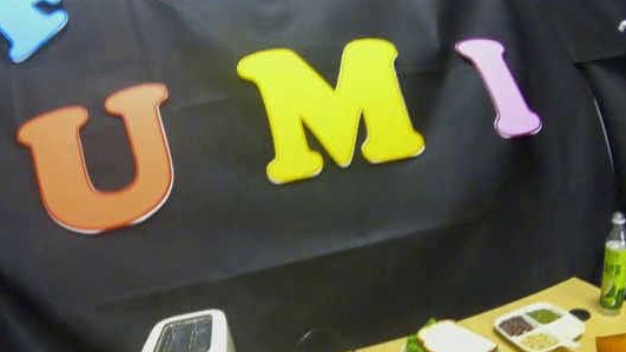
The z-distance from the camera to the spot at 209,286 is 64.0 centimeters.
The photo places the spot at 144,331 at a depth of 59.5 centimeters.
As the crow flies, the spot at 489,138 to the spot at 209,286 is 71.5 centimeters.
